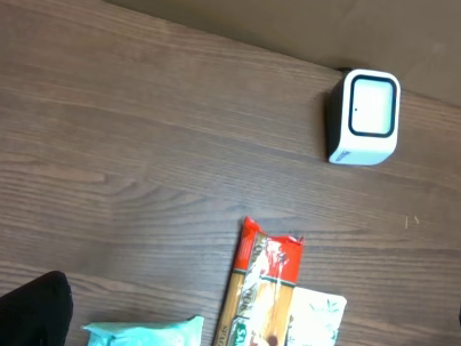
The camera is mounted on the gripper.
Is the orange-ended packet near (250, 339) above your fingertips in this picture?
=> No
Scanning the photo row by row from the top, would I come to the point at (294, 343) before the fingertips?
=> No
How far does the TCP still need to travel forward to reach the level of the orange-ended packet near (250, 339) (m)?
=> 0.225m
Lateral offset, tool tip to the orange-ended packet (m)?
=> Left: 0.012m
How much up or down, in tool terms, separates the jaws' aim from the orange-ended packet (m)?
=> Down: 0.304m
